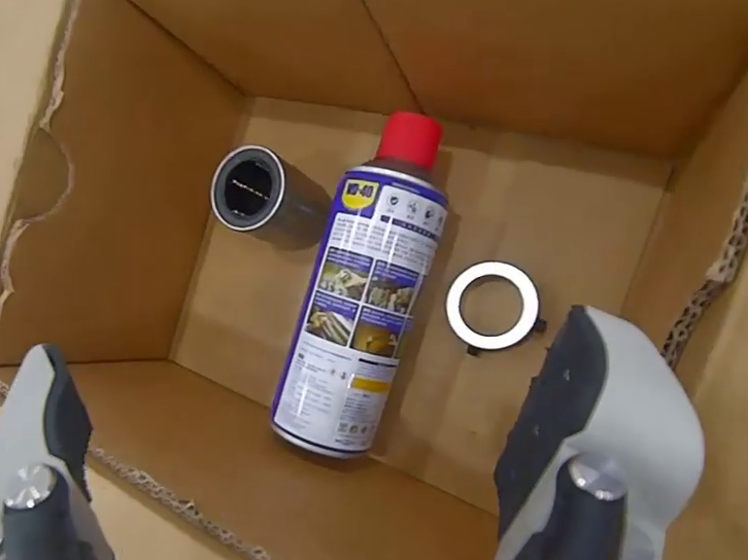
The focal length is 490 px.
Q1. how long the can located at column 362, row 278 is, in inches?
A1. About 7.9 inches.

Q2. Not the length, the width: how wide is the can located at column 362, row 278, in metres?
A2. About 0.059 metres.

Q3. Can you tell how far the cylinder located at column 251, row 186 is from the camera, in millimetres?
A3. About 302 millimetres.

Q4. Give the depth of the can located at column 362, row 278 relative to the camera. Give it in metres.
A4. About 0.267 metres.

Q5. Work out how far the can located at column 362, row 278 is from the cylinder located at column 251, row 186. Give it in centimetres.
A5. About 9.4 centimetres.

